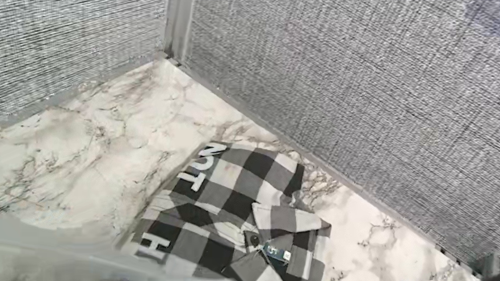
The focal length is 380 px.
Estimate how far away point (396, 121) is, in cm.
64.5
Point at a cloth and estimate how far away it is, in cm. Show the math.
Pixel: (224, 223)
Edge pixels: (153, 195), (329, 235)
Size in pixels = sqrt((329 - 153)**2 + (235 - 195)**2) = 180 px
Physical size ~ 25.4 cm
Distance from the camera = focal length * physical size / size in pixels = 380 * 25.4 / 180 = 53.6 cm
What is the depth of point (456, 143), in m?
0.61
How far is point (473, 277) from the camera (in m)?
0.61
